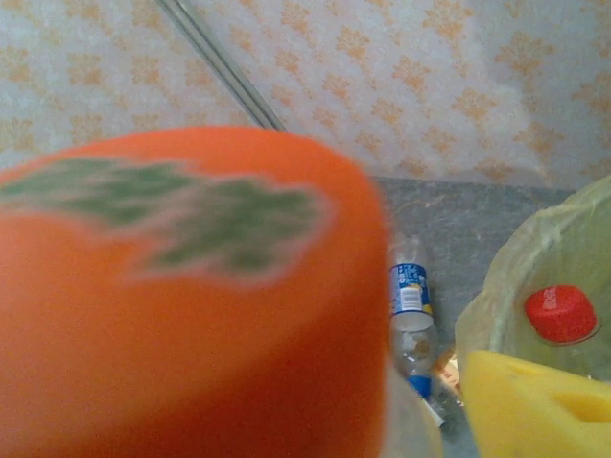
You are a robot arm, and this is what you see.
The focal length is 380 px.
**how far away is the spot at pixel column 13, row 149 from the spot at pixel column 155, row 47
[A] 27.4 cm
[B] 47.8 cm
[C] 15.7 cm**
[A]

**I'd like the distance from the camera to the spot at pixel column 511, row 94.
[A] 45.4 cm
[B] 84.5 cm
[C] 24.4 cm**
[A]

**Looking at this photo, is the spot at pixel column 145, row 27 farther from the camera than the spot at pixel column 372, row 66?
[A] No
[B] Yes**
[B]

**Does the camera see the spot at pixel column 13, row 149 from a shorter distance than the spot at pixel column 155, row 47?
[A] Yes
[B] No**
[A]

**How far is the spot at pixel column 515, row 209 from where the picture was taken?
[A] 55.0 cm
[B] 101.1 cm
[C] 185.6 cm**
[A]

